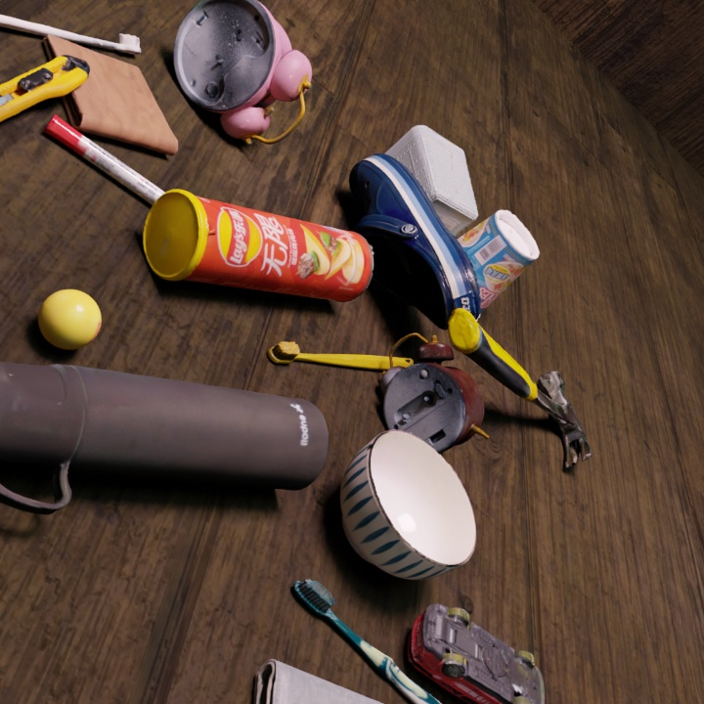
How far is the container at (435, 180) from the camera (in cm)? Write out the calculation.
Opposite edges: (407, 131), (477, 218)
True span parallel to the image plane ≈ 13.4 cm
Apparent span = √((477 - 407)² + (218 - 131)²) = 112 px
Focal length ≈ 900 px
Distance from the camera = focal length × true span / apparent span = 900 × 13.4 / 112 = 107.7 cm
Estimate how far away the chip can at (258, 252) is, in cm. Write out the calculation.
Opposite edges: (143, 229), (373, 274)
True span parallel to the image plane ≈ 20.3 cm
Apparent span = √((373 - 143)² + (274 - 229)²) = 234 px
Distance from the camera = focal length × true span / apparent span = 900 × 20.3 / 234 = 78.1 cm
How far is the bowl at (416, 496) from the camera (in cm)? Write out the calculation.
Opposite edges: (405, 431), (405, 579)
True span parallel to the image plane ≈ 11.5 cm
Apparent span = 579 - 431 = 148 px
Distance from the camera = focal length × true span / apparent span = 900 × 11.5 / 148 = 69.9 cm
